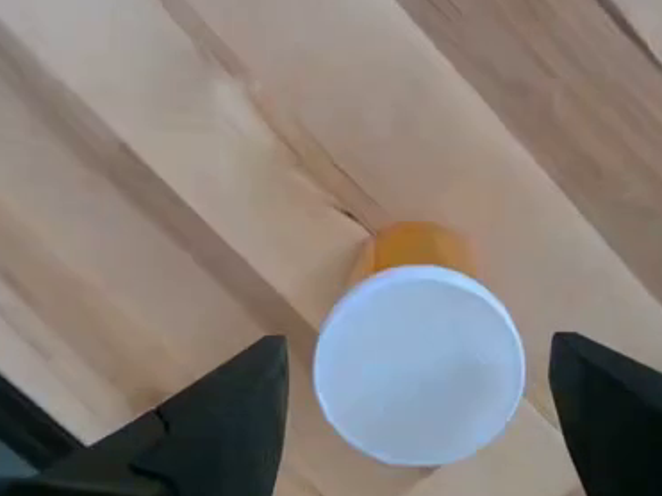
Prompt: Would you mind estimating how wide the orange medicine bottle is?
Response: 0.045 metres

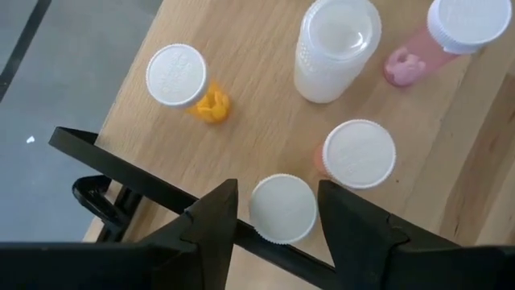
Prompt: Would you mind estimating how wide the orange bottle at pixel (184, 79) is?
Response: 0.023 metres

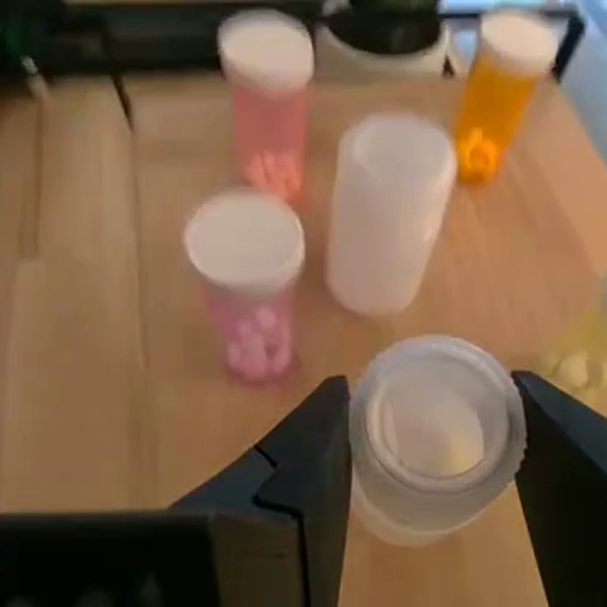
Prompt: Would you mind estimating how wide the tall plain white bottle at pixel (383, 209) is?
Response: 0.032 metres

